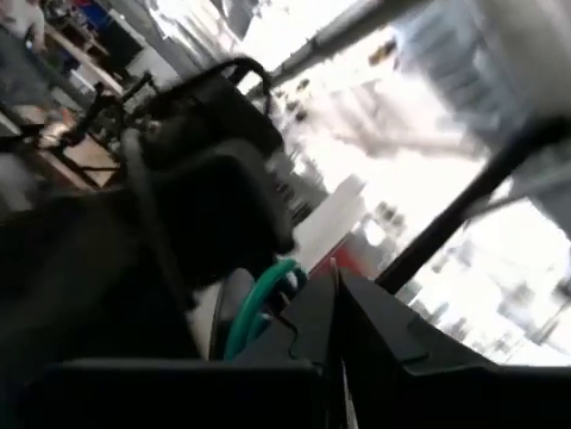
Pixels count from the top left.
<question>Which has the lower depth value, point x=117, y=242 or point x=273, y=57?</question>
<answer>point x=117, y=242</answer>
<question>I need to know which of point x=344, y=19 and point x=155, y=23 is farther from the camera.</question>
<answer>point x=155, y=23</answer>
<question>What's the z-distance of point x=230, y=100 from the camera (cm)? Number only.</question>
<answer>20.0</answer>
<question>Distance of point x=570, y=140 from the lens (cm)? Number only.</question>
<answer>61.7</answer>
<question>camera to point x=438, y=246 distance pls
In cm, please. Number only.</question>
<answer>67.2</answer>
